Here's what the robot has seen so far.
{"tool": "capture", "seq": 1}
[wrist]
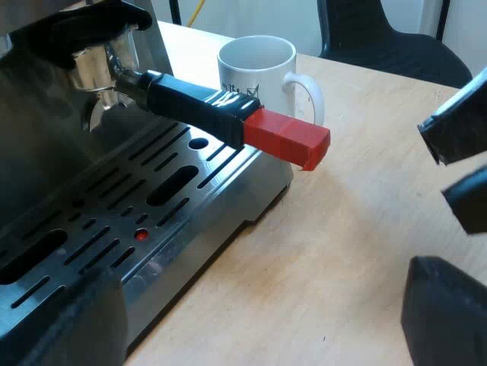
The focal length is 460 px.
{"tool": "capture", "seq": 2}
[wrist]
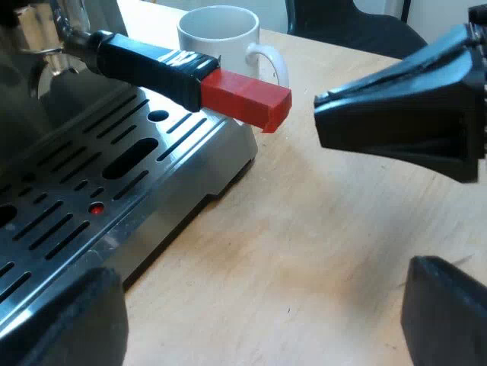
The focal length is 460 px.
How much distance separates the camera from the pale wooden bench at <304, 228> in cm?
38.1 cm
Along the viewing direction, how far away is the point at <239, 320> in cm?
32.1 cm
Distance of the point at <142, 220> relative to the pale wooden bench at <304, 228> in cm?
13.4 cm
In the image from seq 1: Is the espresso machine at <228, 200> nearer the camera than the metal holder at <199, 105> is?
No
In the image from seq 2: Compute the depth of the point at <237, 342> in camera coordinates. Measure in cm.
30.9 cm
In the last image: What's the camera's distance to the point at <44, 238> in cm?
30.7 cm
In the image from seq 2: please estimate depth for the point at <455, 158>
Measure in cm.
21.0 cm
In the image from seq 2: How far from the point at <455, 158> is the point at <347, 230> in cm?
17.6 cm
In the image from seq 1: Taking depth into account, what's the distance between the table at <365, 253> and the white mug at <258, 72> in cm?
19.7 cm
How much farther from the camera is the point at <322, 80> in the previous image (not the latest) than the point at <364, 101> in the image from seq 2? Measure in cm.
40.5 cm
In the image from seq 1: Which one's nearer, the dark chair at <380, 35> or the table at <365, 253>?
The table
